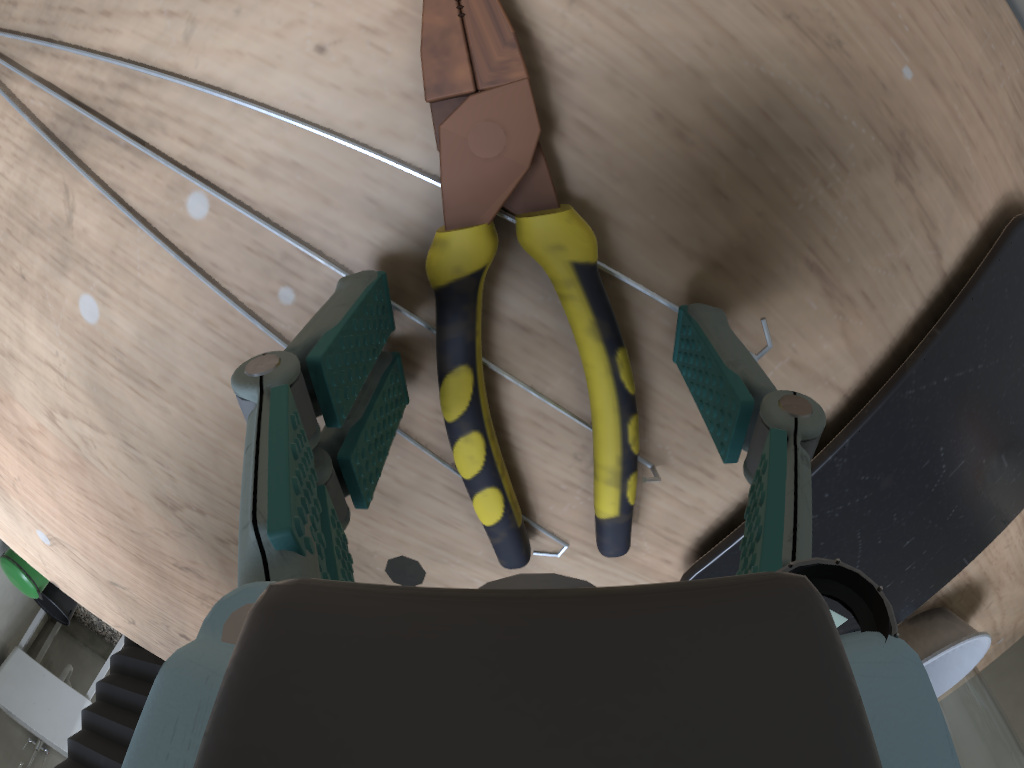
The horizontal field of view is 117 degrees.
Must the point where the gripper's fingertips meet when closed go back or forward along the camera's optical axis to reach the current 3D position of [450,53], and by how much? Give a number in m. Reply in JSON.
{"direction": "back", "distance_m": 0.031}

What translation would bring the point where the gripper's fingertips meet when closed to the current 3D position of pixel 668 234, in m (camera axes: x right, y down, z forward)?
(0.039, -0.036, 0.003)

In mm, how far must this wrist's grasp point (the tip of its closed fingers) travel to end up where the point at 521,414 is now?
38

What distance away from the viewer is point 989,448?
0.148m

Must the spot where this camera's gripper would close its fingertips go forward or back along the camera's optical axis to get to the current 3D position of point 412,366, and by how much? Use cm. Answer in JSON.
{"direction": "forward", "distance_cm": 2.7}

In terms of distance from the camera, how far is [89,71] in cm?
10.7

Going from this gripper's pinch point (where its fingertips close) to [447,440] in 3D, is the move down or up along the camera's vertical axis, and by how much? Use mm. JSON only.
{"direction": "down", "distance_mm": 27}

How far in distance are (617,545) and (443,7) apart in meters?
0.176

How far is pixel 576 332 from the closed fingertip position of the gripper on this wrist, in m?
0.013

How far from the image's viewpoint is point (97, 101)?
0.113 metres

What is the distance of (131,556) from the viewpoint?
22.6 cm

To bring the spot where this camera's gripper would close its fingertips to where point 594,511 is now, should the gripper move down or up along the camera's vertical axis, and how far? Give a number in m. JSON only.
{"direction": "down", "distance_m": 0.056}

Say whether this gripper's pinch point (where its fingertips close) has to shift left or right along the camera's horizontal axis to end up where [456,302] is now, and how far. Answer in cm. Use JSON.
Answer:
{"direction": "left", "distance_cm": 2.1}

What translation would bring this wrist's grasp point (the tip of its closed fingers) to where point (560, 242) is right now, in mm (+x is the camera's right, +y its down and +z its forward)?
(5, -28, -11)

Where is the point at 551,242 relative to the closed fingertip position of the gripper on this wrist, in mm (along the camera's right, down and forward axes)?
(3, -28, -11)

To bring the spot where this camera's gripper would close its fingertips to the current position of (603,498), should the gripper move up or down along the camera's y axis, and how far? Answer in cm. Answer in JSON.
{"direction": "down", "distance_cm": 4.5}

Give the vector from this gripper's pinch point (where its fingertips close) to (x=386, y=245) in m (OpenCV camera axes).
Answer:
(-0.044, -0.034, 0.008)

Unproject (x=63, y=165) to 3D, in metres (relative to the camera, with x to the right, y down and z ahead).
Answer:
(-0.170, -0.083, 0.123)
